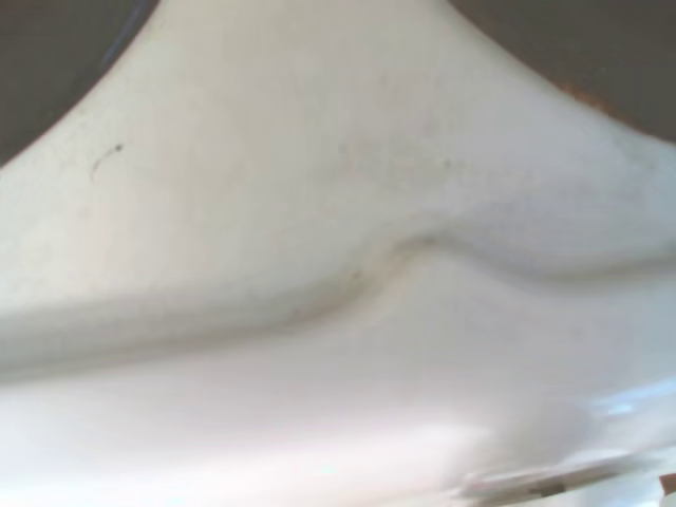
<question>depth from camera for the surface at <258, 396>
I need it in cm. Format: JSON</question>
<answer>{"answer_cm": 9.7}</answer>
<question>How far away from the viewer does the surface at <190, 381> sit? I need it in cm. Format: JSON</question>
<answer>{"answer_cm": 9.6}</answer>
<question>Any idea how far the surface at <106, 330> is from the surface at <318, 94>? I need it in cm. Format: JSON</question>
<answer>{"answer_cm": 5.3}</answer>
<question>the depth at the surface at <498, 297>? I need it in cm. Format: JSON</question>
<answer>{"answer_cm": 10.2}</answer>
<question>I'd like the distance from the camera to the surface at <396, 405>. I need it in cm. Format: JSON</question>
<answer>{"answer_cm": 10.0}</answer>
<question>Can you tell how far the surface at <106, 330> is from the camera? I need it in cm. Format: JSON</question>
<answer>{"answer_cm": 10.4}</answer>
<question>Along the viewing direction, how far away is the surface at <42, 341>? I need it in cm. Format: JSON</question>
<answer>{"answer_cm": 10.2}</answer>
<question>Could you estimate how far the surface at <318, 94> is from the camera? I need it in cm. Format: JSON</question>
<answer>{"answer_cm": 11.1}</answer>
